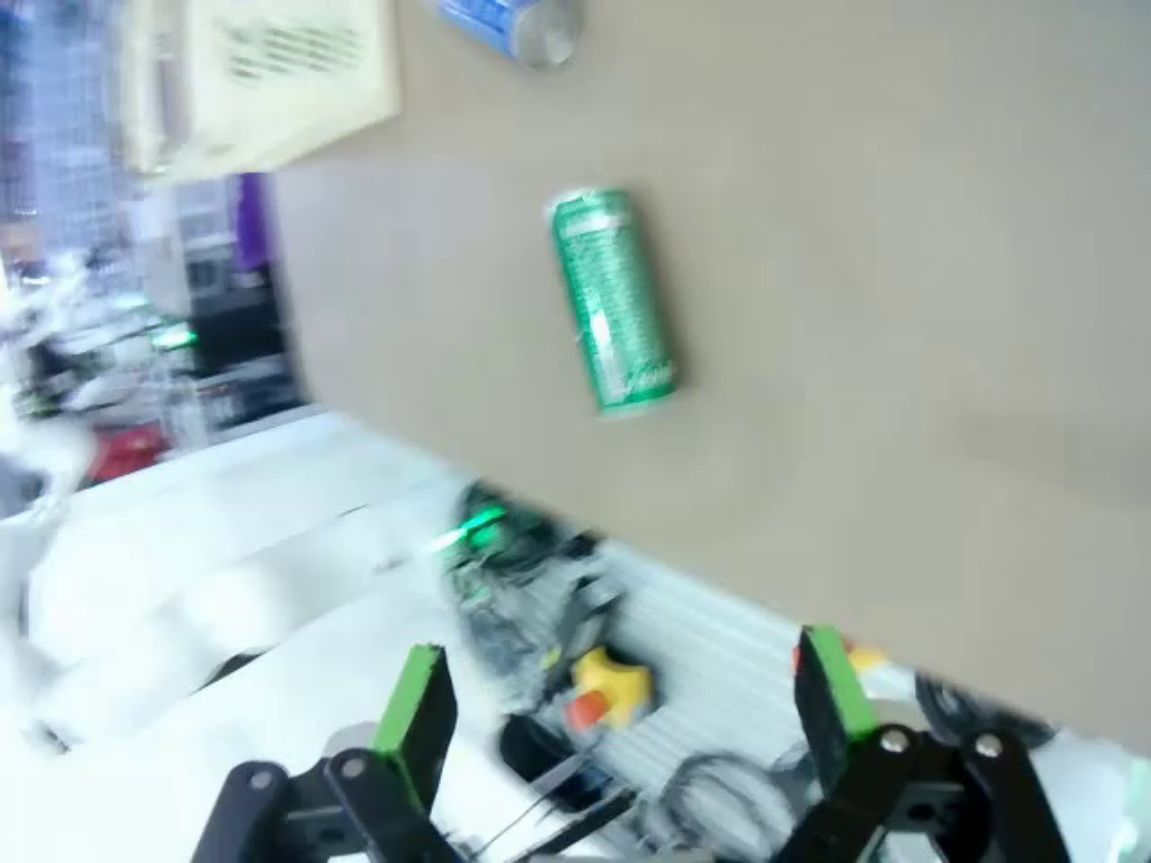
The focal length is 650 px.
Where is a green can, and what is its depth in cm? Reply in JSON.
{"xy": [594, 220], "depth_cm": 35.4}
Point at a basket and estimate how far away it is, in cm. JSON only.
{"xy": [234, 88], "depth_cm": 41.2}
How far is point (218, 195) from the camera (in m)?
3.12
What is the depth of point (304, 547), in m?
0.74
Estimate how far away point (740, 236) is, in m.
0.34
